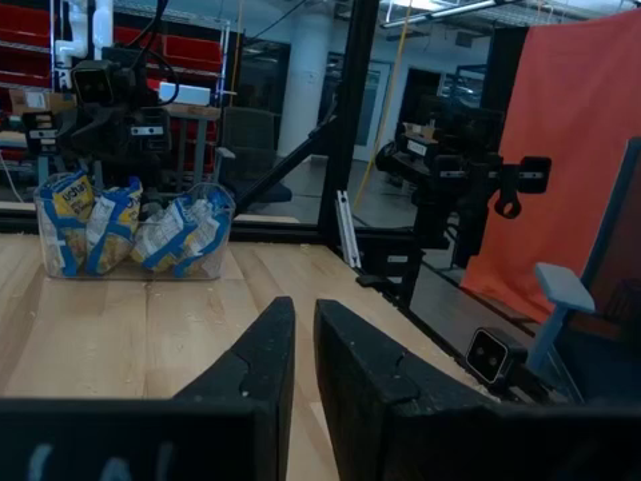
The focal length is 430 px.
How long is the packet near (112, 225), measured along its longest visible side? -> around 10.9 centimetres
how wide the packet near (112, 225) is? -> around 5.9 centimetres
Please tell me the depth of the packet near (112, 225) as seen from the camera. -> around 54.0 centimetres
